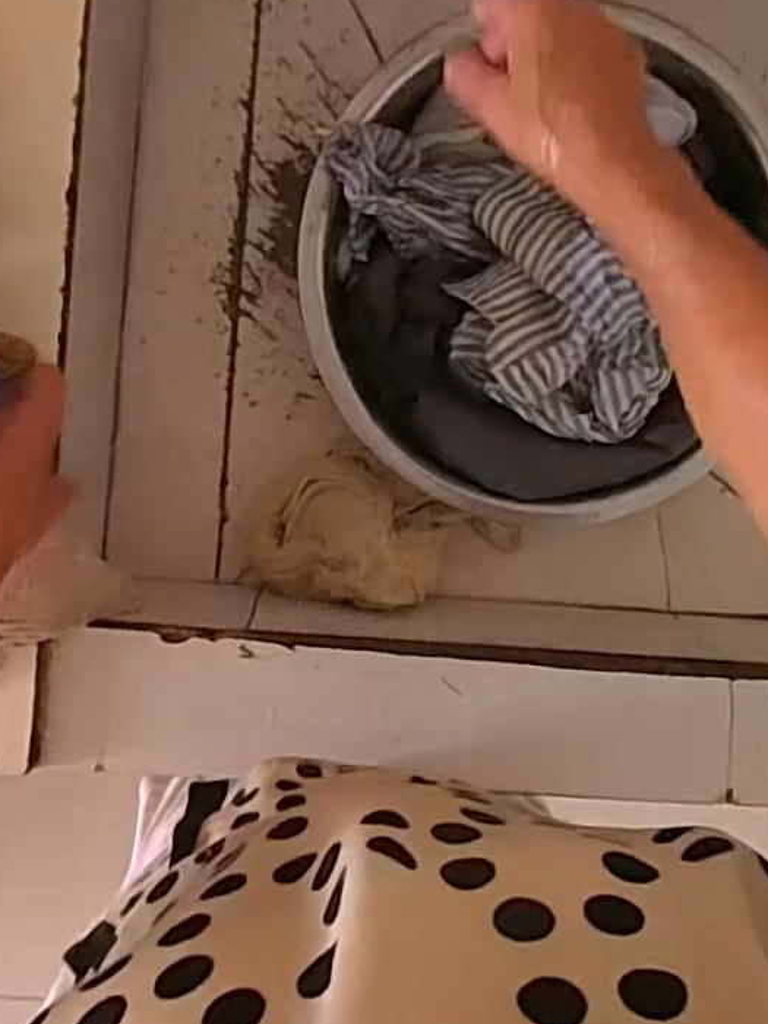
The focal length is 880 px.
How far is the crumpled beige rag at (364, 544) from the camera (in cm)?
65.7
